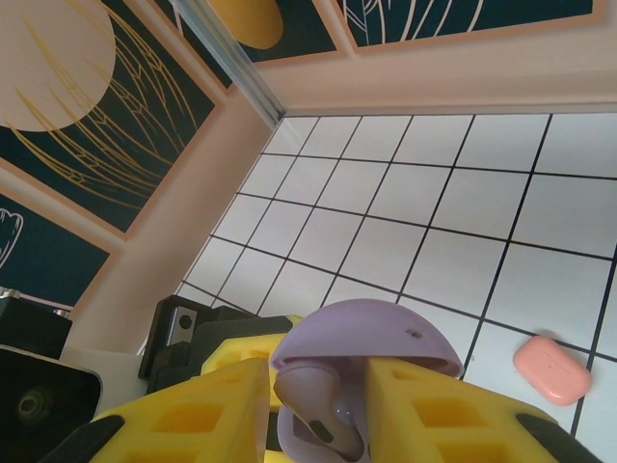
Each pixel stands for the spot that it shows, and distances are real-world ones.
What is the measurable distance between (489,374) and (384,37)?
48.1 cm

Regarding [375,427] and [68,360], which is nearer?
[375,427]

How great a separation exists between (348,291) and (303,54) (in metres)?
0.44

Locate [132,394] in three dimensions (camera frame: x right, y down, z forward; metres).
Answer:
(-0.066, 0.060, 0.143)

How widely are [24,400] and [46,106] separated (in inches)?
23.86

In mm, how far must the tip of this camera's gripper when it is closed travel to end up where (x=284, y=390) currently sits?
8

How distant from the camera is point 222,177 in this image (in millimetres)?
808

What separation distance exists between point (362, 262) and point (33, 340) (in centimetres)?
44.7

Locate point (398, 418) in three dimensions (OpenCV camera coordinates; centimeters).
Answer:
(1.5, 3.0, 6.2)

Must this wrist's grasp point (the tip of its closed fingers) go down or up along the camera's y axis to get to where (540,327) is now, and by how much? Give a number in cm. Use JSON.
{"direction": "down", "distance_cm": 5.9}

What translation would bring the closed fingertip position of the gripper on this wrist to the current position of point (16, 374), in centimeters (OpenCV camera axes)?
(-7.7, 0.1, 0.4)

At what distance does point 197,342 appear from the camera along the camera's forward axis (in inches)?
5.23

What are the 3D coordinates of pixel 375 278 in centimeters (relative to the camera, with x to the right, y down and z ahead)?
(9.0, 5.7, 50.8)

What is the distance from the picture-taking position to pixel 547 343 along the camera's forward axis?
35.7cm

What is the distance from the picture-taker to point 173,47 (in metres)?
0.68

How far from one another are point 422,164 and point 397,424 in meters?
0.55

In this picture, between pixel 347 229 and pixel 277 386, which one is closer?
pixel 277 386

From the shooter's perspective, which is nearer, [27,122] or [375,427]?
[375,427]

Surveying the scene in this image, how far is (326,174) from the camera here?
26.04 inches

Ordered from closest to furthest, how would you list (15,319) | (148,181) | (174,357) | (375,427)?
(375,427) < (15,319) < (174,357) < (148,181)

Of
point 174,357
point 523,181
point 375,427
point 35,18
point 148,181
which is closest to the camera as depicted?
point 375,427

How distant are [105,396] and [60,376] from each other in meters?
0.03

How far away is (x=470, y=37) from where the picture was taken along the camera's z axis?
50.2 cm

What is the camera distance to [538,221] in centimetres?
43.9

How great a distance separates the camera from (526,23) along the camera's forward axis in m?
0.45

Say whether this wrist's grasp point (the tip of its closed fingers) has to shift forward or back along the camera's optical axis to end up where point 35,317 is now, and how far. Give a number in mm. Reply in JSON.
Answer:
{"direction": "forward", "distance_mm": 22}

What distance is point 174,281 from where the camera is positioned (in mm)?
753
